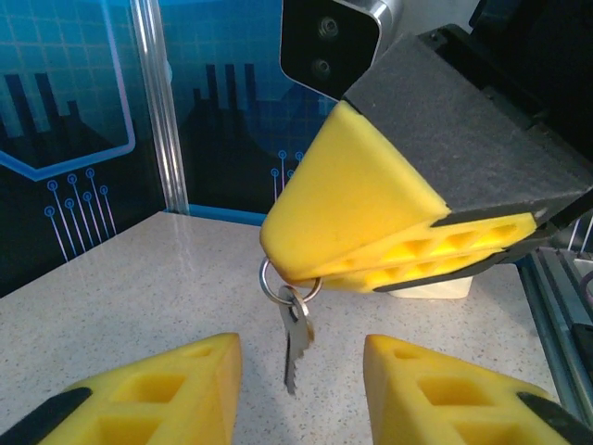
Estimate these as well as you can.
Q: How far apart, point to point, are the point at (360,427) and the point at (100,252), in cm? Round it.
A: Close to 53 cm.
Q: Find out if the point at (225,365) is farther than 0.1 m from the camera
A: Nope.
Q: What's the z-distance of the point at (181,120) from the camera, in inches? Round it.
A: It's 31 in away.
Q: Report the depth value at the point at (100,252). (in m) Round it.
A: It's about 0.64 m away.
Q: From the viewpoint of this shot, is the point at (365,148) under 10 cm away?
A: Yep.
